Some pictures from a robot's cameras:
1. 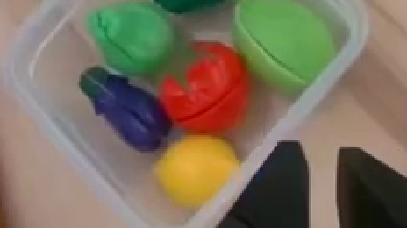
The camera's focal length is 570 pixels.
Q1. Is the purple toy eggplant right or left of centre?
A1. Left

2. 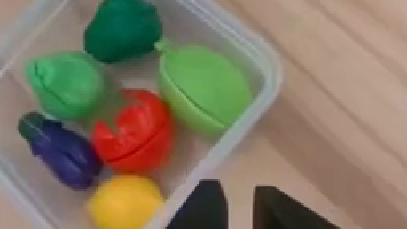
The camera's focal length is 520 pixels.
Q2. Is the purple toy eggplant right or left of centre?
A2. Left

